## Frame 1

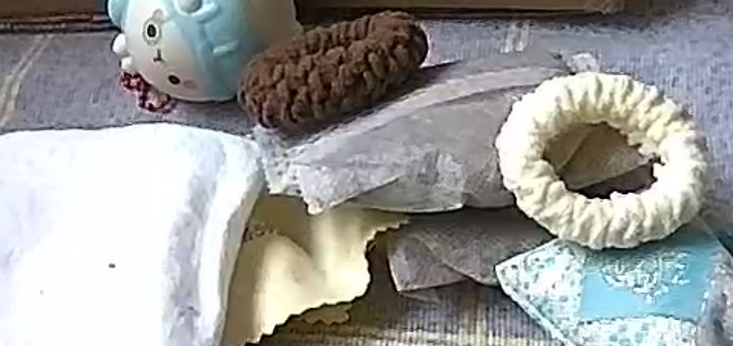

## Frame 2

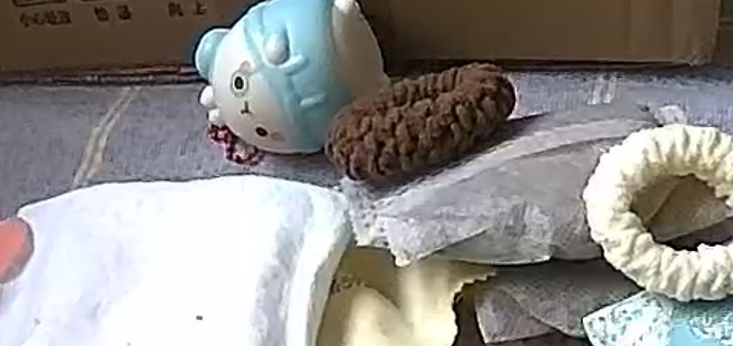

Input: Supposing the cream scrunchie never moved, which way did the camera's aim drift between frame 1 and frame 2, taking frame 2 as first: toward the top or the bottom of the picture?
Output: the bottom
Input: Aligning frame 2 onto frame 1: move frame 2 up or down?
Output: up
